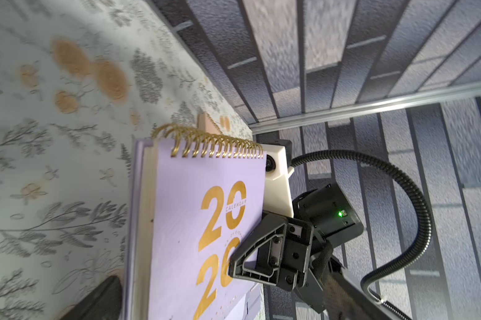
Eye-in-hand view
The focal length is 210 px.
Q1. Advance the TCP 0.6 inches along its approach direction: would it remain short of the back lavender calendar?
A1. yes

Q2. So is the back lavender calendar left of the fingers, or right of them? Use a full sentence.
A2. With the gripper as reference, the back lavender calendar sits to the left.

